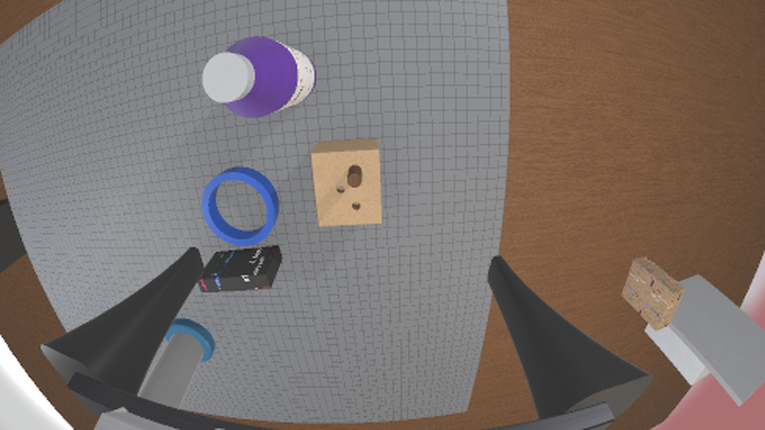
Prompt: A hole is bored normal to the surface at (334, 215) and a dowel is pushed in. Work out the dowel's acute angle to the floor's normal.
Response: About 0°.

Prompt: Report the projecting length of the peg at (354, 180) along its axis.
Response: About 3.0 centimetres.

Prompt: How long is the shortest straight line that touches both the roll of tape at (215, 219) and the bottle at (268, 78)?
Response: About 8.4 centimetres.

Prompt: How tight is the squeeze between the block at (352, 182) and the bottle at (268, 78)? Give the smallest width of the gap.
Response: About 4.9 centimetres.

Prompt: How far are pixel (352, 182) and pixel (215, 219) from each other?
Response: About 20.2 centimetres.

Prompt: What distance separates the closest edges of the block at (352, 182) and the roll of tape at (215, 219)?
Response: About 5.6 centimetres.

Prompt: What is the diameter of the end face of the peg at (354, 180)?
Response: About 1.3 centimetres.

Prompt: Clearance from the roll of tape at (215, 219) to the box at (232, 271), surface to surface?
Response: About 1.5 centimetres.

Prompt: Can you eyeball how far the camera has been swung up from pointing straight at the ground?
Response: About 24°.

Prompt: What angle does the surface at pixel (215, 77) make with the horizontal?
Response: About 0°.

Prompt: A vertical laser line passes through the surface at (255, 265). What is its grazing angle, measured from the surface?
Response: About 0°.

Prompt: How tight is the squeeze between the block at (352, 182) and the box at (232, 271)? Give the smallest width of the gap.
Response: About 8.3 centimetres.

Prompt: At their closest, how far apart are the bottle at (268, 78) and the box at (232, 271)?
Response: About 17.6 centimetres.

